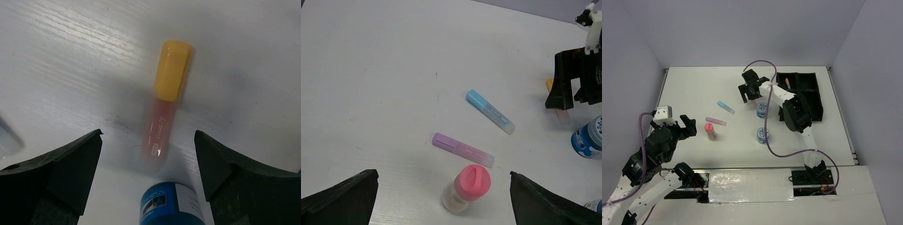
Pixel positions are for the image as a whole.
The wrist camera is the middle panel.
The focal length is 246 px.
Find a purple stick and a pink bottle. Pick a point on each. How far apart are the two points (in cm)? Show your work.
Purple stick: at (463, 150), depth ≈ 44.1 cm
Pink bottle: at (467, 188), depth ≈ 29.8 cm
Offset across the image ≈ 4.6 cm
Depth offset = 44.1 - 29.8 = 14.3 cm
Straight-line distance = √(offset across the image² + depth offset²) = √(4.6² + 14.3²) = 15.0 cm
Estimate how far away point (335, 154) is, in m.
0.41
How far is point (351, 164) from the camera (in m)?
0.40
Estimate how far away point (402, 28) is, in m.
0.54
